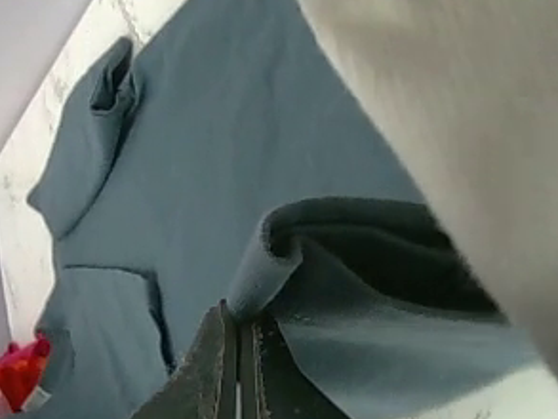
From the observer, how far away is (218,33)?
424mm

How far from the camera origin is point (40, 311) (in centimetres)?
77.3

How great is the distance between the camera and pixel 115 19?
0.555 metres

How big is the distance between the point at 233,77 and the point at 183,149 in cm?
7.1

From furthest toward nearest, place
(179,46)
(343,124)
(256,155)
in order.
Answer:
(179,46) → (256,155) → (343,124)

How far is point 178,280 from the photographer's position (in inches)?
18.82

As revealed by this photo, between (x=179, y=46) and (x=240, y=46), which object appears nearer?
(x=240, y=46)

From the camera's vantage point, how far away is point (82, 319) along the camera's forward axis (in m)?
0.618

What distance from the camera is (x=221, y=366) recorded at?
0.360ft

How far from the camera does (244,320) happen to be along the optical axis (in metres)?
0.136

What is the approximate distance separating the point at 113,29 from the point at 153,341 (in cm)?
23.6

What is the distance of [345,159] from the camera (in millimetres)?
326

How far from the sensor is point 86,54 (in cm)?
61.0

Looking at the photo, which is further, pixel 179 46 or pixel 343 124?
pixel 179 46

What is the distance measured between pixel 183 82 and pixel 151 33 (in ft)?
0.223

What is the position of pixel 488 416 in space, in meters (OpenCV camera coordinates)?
(0.079, 0.079, 0.284)

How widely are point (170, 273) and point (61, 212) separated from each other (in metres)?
0.195

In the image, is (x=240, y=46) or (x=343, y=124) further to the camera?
(x=240, y=46)

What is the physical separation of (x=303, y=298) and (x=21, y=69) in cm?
61.4

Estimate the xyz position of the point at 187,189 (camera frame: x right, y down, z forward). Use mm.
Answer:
(-57, -12, 460)

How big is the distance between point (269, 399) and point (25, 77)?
0.674 meters

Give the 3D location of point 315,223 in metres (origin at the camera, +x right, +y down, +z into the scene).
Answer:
(0.007, 0.003, 0.147)

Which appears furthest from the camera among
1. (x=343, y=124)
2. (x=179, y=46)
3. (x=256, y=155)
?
(x=179, y=46)
